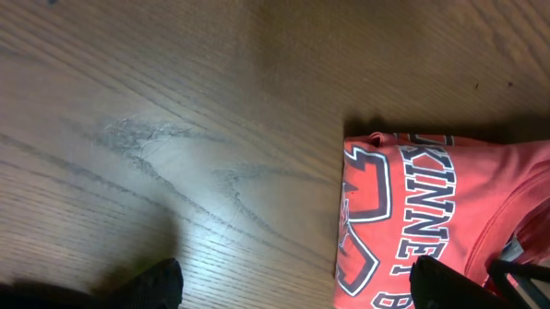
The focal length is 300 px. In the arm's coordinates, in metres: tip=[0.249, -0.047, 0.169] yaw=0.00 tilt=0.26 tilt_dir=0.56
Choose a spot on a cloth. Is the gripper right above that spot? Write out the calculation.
Cloth: pixel (446, 194)
Where the gripper would land: (251, 141)
Gap right in the picture ≈ 0.151 m
Gap up in the picture ≈ -0.036 m
Picture right, in the arm's axes = (cos(yaw), sin(yaw)) = (cos(0.00), sin(0.00)) = (1.000, 0.000)
Picture up, in the arm's axes = (-sin(yaw), cos(yaw)) = (0.000, 1.000)
Move = gap right × picture right + gap up × picture up = 0.151 × (1.000, 0.000) + (-0.036) × (0.000, 1.000) = (0.151, -0.036) m
New position = tip + move = (0.249, -0.047) + (0.151, -0.036) = (0.400, -0.083) m
Length of the move = √(0.151² + (-0.036)²) = 0.155 m
Lined up (within 0.02 m)? 0.155 ≥ 0.02, so no
